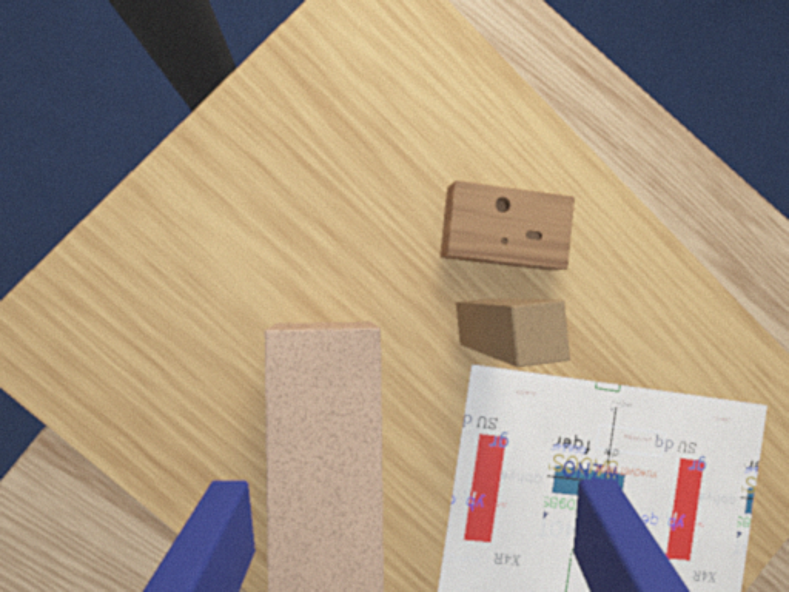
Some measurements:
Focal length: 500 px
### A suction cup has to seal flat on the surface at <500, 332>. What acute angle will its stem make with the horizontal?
0°

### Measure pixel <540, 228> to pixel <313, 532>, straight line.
8 in

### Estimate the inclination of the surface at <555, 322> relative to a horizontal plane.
0°

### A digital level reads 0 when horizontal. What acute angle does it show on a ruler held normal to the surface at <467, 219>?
90°

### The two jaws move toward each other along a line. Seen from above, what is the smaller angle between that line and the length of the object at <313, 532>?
90°

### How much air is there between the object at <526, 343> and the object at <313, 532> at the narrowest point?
2 in

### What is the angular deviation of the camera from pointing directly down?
7°

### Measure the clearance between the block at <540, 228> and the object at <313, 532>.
2 in

